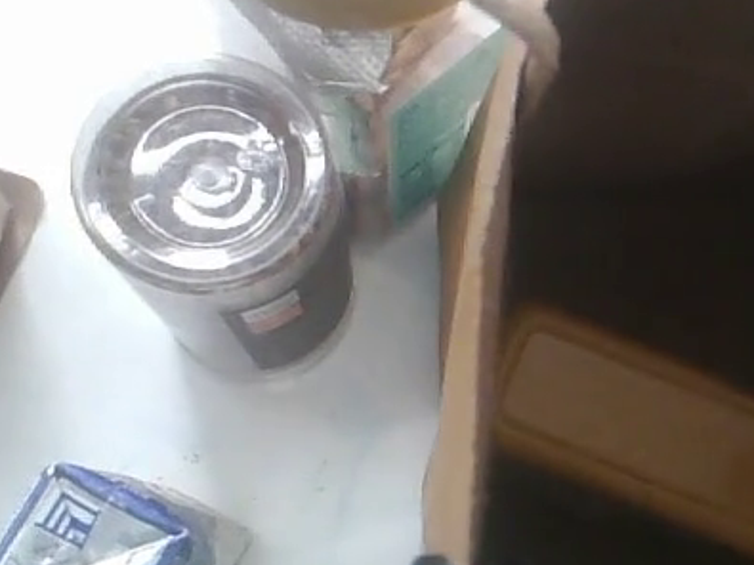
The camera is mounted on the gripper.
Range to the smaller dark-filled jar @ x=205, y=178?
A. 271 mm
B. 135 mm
A.
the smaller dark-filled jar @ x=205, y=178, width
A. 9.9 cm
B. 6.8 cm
B.
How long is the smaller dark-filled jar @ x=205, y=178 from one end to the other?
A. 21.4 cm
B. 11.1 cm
B.
